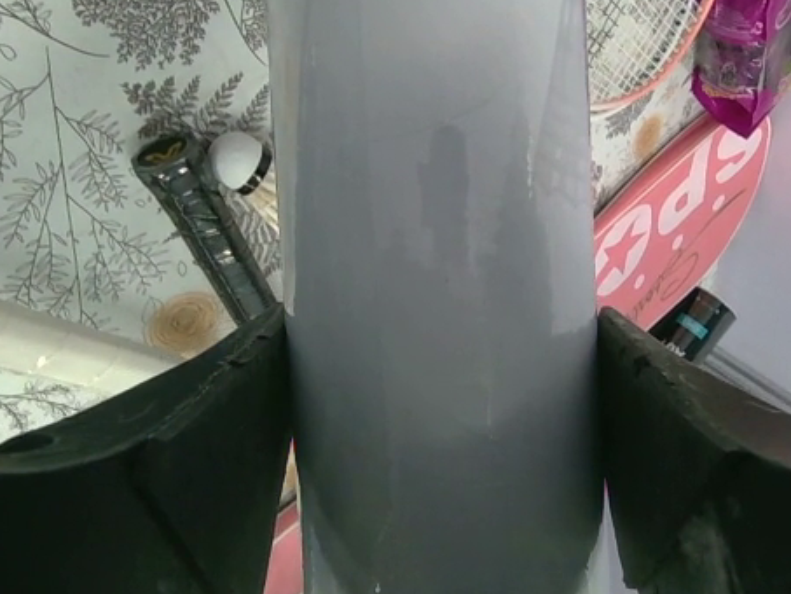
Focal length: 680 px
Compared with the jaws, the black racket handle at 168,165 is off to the left.
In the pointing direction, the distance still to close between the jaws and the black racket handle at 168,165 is 12.5 centimeters.
